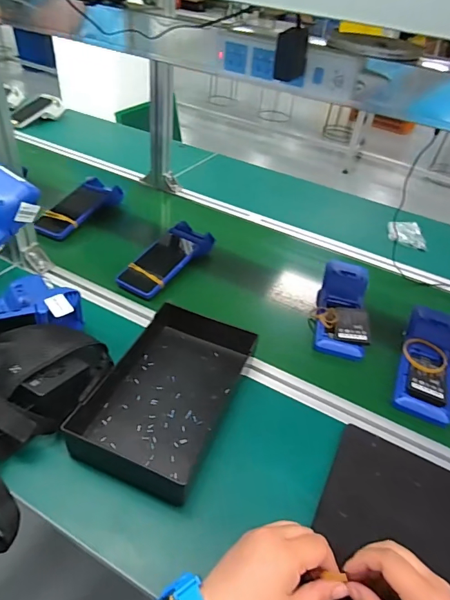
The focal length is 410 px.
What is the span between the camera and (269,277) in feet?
2.98

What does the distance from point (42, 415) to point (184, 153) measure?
103.9cm

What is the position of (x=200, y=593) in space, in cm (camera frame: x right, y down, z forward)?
(-2.2, 26.1, 36.8)

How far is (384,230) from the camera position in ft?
3.46

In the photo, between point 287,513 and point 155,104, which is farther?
point 155,104

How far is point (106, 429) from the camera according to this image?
1.720 ft

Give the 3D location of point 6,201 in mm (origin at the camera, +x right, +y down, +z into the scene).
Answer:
(-266, -119, 501)

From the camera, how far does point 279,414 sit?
0.57m

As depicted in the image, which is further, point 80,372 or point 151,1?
point 151,1

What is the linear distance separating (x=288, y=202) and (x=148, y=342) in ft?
2.50

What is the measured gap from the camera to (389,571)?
36.2 cm

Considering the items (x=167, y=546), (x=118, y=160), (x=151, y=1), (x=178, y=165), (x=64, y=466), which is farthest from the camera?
(x=118, y=160)

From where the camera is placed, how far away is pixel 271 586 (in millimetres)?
353

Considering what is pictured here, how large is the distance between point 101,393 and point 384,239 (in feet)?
2.56

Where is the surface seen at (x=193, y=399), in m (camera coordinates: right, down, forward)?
(-0.044, 0.138, 0.574)

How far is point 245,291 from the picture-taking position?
2.807 ft

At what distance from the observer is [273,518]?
0.47m

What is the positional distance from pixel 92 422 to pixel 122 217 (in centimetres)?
57.0

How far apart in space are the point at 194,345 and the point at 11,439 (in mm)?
280

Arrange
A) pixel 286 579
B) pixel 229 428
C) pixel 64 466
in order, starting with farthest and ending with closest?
pixel 229 428
pixel 64 466
pixel 286 579

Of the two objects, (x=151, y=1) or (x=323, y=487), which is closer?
(x=323, y=487)

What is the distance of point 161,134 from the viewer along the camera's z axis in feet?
3.30

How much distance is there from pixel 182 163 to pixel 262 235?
395 millimetres
